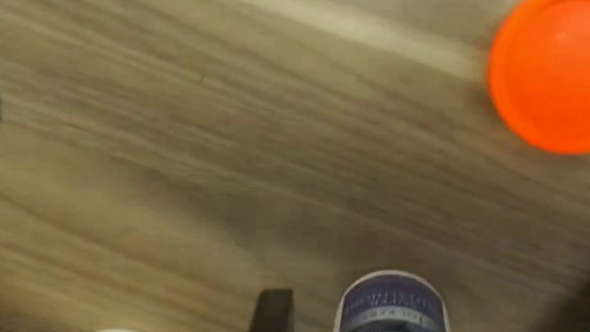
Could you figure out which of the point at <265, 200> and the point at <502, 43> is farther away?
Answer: The point at <265, 200>.
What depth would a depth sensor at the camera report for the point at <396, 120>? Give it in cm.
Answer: 26.5 cm.
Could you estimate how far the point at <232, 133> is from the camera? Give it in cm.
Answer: 27.6 cm.
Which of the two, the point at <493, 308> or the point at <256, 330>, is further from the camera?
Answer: The point at <493, 308>.
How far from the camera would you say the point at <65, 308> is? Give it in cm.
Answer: 30.7 cm.
